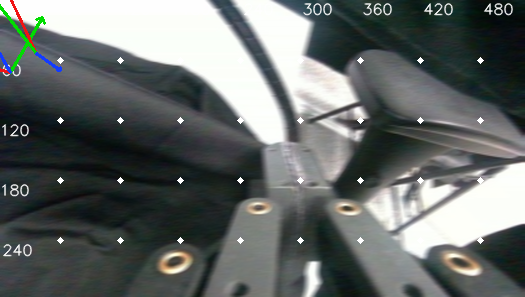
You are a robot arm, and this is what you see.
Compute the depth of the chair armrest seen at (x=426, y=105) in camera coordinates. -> Approx. 22.5 centimetres
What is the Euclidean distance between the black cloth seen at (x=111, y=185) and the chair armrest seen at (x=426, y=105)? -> Approx. 24.2 centimetres
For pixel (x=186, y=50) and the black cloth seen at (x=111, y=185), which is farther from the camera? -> Pixel (x=186, y=50)
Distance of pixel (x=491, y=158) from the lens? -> Approx. 72.1 centimetres
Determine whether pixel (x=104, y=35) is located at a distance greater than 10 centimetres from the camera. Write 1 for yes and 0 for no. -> 1
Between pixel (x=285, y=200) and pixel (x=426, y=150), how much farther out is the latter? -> Approx. 20.4 centimetres
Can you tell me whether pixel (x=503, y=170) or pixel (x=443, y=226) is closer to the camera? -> Pixel (x=503, y=170)
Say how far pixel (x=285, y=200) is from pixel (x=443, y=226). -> Approx. 129.6 centimetres
